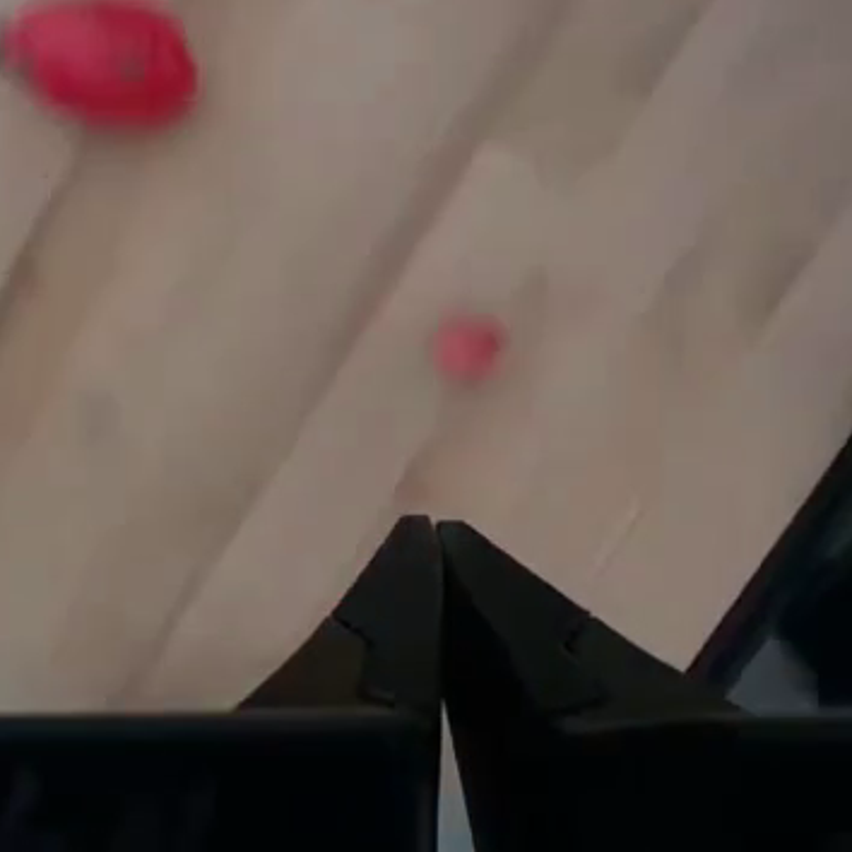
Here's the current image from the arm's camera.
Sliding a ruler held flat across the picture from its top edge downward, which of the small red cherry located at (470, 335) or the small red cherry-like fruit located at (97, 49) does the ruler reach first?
the small red cherry-like fruit
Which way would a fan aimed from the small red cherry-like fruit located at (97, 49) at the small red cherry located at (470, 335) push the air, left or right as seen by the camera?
right
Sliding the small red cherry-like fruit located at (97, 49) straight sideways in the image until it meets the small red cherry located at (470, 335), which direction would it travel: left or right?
right
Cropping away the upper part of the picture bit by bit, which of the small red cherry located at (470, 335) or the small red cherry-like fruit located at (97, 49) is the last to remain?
the small red cherry
